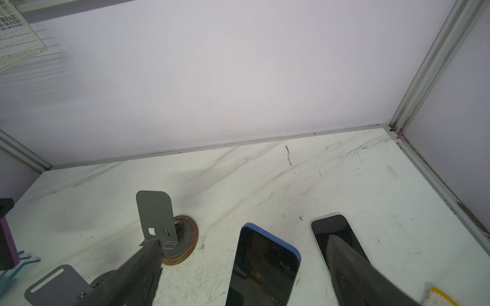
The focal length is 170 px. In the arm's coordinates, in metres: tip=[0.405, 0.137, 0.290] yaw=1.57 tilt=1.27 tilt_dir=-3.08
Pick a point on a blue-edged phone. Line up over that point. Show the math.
Blue-edged phone: at (265, 265)
Spot straight below the gripper: (266, 294)
Offset right in the picture ≈ 0.003 m
Offset up in the picture ≈ 0.021 m
Picture right, in the arm's axes = (cos(yaw), sin(yaw)) = (cos(1.57), sin(1.57)) = (0.001, 1.000)
Picture up, in the arm's axes = (-sin(yaw), cos(yaw)) = (-1.000, 0.001)
Move = offset right × picture right + offset up × picture up = 0.003 × (0.001, 1.000) + 0.021 × (-1.000, 0.001) = (-0.021, 0.003) m
Goal = tip + move = (0.405, 0.137) + (-0.021, 0.003) = (0.384, 0.140) m
Length of the move = √((-0.021)² + 0.003²) = 0.021 m
Lined up before moving (within 0.02 m)? 0.021 ≥ 0.02, so no
